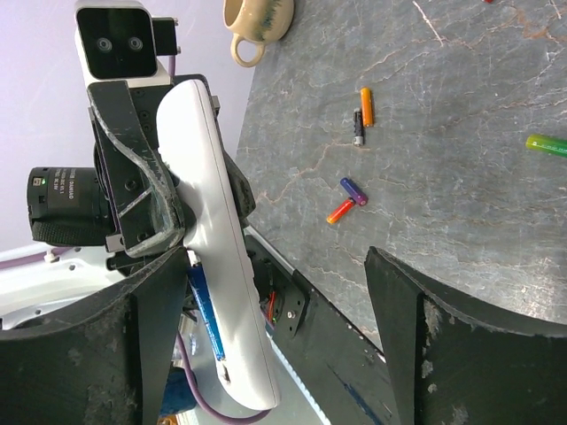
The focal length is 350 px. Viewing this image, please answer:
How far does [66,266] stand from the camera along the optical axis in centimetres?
31.9

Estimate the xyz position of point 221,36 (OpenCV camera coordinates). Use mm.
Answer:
(-113, -328, 640)

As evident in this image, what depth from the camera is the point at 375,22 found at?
383 millimetres

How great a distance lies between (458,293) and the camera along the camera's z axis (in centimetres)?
9.5

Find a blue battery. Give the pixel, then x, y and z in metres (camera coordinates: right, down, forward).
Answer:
(352, 189), at (0.077, -0.025, 0.382)

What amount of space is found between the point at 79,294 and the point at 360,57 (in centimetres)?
39.5

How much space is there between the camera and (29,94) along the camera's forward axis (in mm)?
542

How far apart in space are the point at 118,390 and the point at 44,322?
2.4 cm

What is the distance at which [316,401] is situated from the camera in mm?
415

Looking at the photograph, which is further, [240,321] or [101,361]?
[240,321]

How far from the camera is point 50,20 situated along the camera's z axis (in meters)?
0.521

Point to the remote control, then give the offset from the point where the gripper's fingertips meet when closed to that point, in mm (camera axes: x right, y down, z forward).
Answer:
(211, 248), offset (-26, -4, -13)

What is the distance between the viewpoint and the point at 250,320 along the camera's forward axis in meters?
0.138

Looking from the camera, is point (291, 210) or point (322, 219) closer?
point (322, 219)

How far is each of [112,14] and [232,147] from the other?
1.671 feet

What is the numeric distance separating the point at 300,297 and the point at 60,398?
15.62 inches

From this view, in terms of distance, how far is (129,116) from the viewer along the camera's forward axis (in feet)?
0.606

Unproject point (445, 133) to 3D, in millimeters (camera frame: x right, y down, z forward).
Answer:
(143, -70, 302)

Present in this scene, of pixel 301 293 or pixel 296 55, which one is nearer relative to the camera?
pixel 301 293
